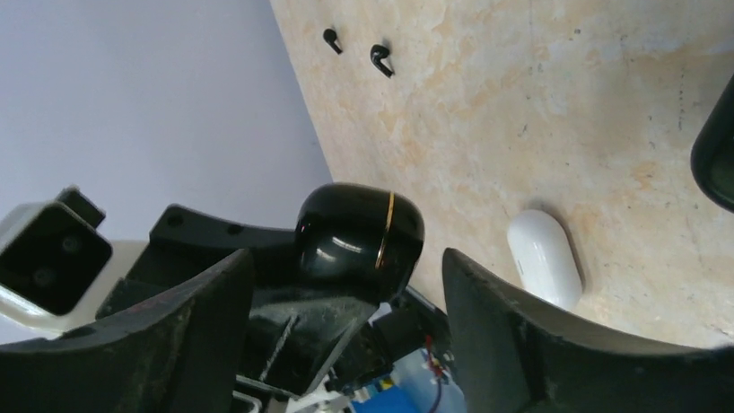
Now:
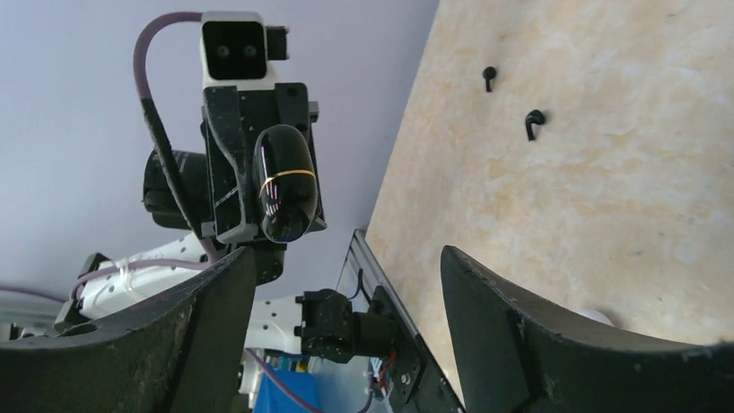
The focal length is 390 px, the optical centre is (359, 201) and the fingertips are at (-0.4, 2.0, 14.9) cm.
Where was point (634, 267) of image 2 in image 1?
[530, 144]
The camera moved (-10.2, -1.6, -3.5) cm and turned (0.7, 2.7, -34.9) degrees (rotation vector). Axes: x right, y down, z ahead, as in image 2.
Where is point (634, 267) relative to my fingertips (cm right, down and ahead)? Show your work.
Match in image 1: (530, 144)
Lens distortion: small
Without the rotation = (530, 144) rotated by (-0.7, -2.7, 34.9) degrees = (510, 250)
Disparity in x = 510 − 634 = -124 px
Pixels from centre = 510 − 359 = 151 px
Depth = (focal length × move right − pixels from centre × move ahead) ÷ disparity = (390 × (-10.2) − 151 × (-3.5)) ÷ (-124) = (-3978 − (-528.5)) ÷ (-124) = -3449.5 ÷ (-124) = 27.8 cm
Right of the camera ≈ 20.0 cm
Down from the camera ≈ 4.8 cm
Offset = (right, down, depth) − fingertips = (20.0, 4.8, 27.8) − (-0.4, 2.0, 14.9) = (20.4, 2.8, 12.9) cm
If I closed now, would that point be between the fingertips? no
